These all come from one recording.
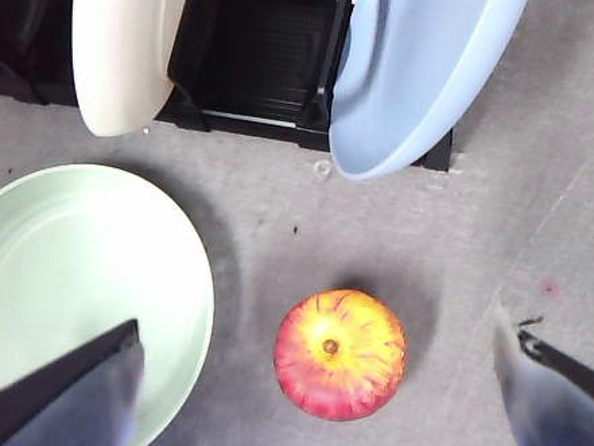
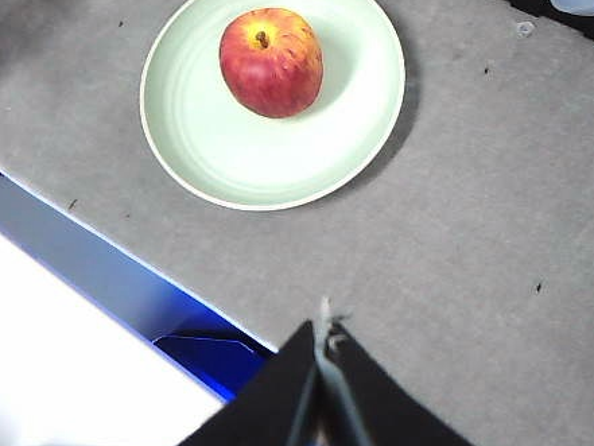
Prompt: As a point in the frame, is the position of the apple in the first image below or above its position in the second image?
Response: below

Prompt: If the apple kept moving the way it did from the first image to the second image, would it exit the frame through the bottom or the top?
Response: the top

